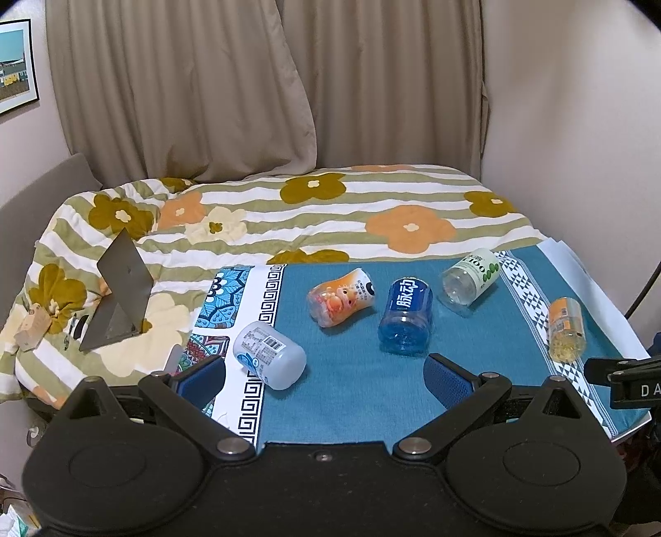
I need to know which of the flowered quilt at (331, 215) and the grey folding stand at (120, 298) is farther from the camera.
The flowered quilt.
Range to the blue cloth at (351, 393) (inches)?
Approx. 14.0 inches.
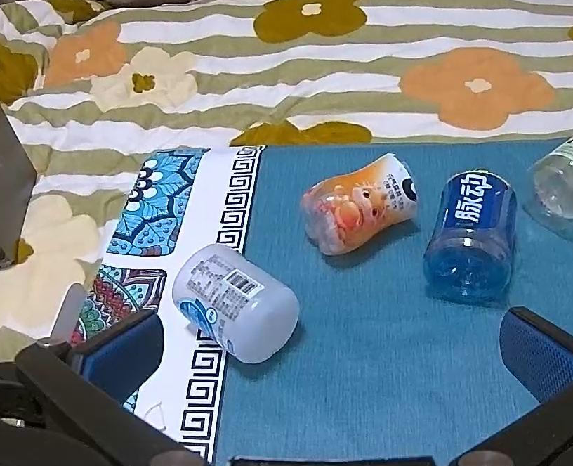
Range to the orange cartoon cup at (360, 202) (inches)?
Approx. 15.6 inches.
